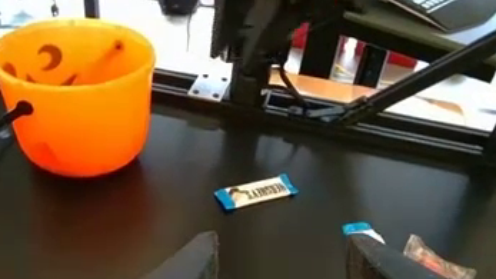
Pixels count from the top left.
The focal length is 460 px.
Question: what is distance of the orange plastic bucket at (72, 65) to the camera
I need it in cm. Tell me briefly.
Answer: Looks like 58.3 centimetres.

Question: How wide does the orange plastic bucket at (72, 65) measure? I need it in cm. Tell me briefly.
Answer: Approximately 14.5 centimetres.

